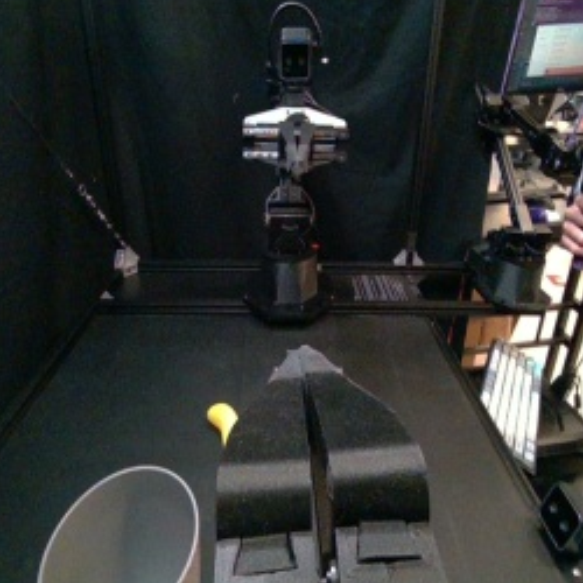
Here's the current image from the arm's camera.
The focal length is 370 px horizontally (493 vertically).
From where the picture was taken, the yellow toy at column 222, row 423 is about 0.579 m away.
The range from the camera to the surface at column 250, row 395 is 0.643 m.
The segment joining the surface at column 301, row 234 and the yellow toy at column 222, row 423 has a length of 0.360 m.
